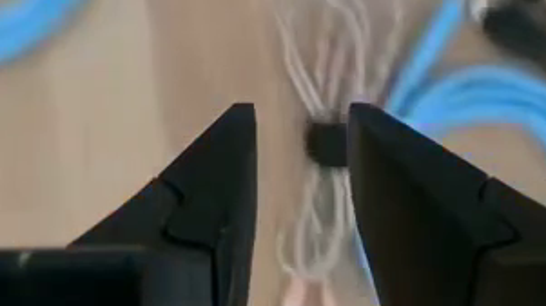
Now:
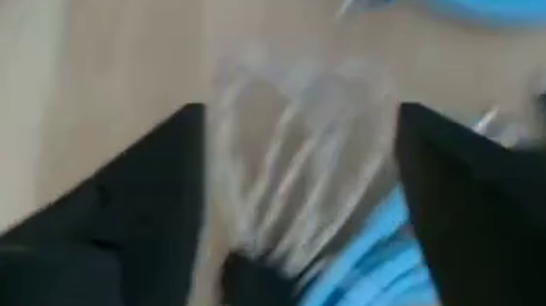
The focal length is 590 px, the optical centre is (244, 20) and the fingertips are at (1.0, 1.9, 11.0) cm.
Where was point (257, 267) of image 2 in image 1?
[330, 126]
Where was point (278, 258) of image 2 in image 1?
[343, 117]
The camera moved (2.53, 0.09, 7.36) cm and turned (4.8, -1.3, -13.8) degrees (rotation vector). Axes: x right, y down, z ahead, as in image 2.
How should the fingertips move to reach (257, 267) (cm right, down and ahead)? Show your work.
Match in image 1: (330, 126)
Lens distortion: small
Without the rotation = (330, 126) rotated by (-4.8, 1.3, 13.8) degrees = (311, 198)
Disparity in y = 198 - 267 = -69 px
Pixels from centre = 198 - 20 = 178 px
Depth = (focal length * move down - pixels from centre * move ahead) / disparity = (590 * 0.09 - 178 * 7.36) / (-69) = (53.1 - 1310.08) / (-69) = -1256.98 / (-69) = 18.2 cm
Right of the camera = (x - centre x) * depth / focal length = (257 - 244) * 18.2 / 590 = 0.4 cm
Down from the camera = (y - centre y) * depth / focal length = (267 - 20) * 18.2 / 590 = 7.6 cm
From the fingertips = (right, down, depth) - fingertips = (0.4, 7.6, 18.2) - (1.0, 1.9, 11.0) = (-0.6, 5.7, 7.2) cm
Between the fingers? no
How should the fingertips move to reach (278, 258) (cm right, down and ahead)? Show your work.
Match in image 1: (343, 117)
Lens distortion: small
Without the rotation = (343, 117) rotated by (-4.8, 1.3, 13.8) degrees = (326, 192)
Disparity in y = 192 - 258 = -66 px
Pixels from centre = 192 - 20 = 172 px
Depth = (focal length * move down - pixels from centre * move ahead) / disparity = (590 * 0.09 - 172 * 7.36) / (-66) = (53.1 - 1265.92) / (-66) = -1212.82 / (-66) = 18.4 cm
Right of the camera = (x - centre x) * depth / focal length = (278 - 244) * 18.4 / 590 = 1.1 cm
Down from the camera = (y - centre y) * depth / focal length = (258 - 20) * 18.4 / 590 = 7.4 cm
From the fingertips = (right, down, depth) - fingertips = (1.1, 7.4, 18.4) - (1.0, 1.9, 11.0) = (0.1, 5.5, 7.4) cm
Between the fingers? no
